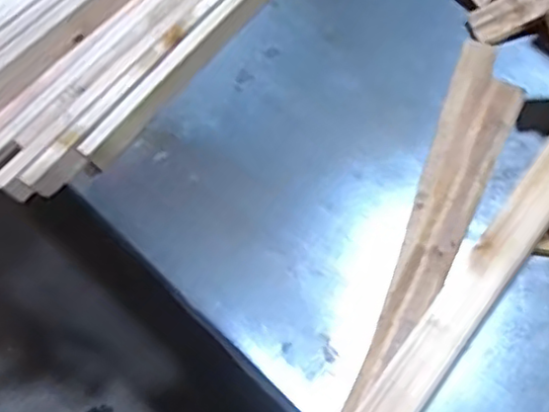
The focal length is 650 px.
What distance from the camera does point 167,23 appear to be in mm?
713

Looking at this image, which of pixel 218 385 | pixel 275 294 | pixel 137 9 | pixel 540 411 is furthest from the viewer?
pixel 218 385

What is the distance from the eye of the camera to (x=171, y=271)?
68.0 cm

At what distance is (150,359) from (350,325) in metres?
0.879

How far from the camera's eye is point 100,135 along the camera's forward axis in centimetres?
68.1

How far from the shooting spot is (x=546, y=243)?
609mm

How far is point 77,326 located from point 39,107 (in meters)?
0.845

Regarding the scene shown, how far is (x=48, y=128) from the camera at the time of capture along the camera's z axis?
692 mm

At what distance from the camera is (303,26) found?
73.9 centimetres

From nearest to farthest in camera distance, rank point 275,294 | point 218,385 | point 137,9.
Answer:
point 275,294 < point 137,9 < point 218,385

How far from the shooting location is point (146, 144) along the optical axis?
724mm

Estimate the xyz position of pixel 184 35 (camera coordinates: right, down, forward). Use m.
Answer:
(-0.086, -0.172, 0.709)

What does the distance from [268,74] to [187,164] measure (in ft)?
0.431

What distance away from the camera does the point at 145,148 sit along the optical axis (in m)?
0.722

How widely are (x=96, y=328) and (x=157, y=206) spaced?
827mm

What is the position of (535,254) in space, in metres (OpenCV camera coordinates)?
(0.261, 0.048, 0.613)

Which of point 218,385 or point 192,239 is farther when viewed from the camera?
point 218,385

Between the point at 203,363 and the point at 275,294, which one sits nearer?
the point at 275,294

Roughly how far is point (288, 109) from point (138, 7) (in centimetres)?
17.8

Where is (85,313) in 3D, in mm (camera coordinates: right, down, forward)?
(-383, 229, 1451)

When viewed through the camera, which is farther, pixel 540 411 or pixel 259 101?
pixel 259 101

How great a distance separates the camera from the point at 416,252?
22.48 inches

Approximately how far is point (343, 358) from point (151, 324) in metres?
0.888
